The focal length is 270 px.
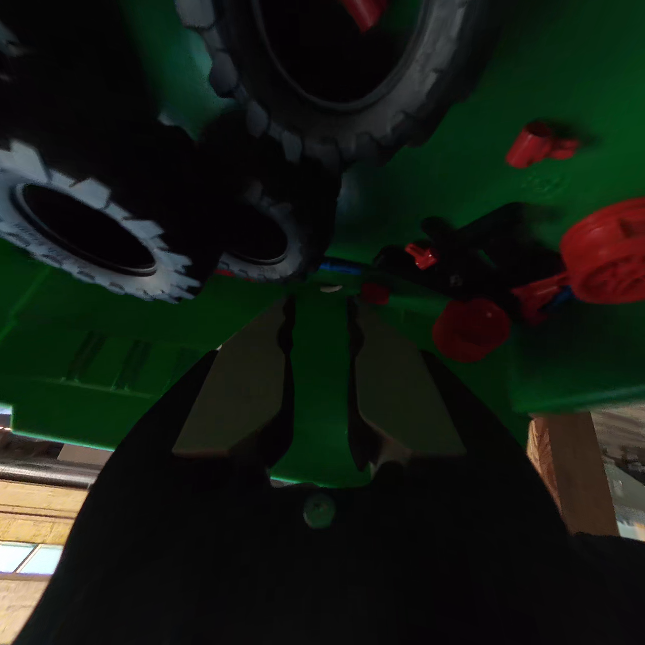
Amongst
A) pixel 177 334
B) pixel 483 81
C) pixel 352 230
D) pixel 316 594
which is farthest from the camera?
pixel 177 334

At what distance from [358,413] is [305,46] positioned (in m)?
0.088

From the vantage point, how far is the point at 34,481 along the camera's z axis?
450.2cm

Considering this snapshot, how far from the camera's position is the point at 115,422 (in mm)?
123

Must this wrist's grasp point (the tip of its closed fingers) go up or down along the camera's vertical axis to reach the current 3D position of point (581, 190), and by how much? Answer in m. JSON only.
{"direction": "up", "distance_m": 0.027}

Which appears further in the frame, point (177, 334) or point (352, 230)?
point (177, 334)

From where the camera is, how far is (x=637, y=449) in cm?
325.1

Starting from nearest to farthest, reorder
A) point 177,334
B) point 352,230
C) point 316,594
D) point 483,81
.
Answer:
point 316,594 → point 483,81 → point 352,230 → point 177,334

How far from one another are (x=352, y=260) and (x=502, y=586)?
0.117 metres

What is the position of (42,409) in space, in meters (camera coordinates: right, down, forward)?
(-0.126, 0.039, 0.122)

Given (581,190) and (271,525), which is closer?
(271,525)

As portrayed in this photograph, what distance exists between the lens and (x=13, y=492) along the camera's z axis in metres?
4.325

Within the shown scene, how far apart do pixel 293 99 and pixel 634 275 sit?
12.0 cm

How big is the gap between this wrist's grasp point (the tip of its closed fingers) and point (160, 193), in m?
0.102

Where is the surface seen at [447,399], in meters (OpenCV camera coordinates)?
(0.035, 0.022, 0.076)

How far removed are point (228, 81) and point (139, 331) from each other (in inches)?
4.89

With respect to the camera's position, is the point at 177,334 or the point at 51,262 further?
the point at 177,334

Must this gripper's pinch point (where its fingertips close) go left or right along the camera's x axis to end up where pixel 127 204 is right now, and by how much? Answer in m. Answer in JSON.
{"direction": "left", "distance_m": 0.038}

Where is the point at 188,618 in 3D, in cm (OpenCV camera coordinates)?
(-1.9, 4.2, 3.9)

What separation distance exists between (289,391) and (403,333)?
10.2cm

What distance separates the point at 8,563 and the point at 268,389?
7.087 m

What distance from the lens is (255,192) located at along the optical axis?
0.248ft

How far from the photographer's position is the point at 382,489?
0.055m

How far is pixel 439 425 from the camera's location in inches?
2.73

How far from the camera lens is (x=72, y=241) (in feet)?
0.246

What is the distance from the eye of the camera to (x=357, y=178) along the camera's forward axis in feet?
0.310

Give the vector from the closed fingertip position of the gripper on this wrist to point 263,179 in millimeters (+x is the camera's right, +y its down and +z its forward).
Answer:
(-16, -24, -78)
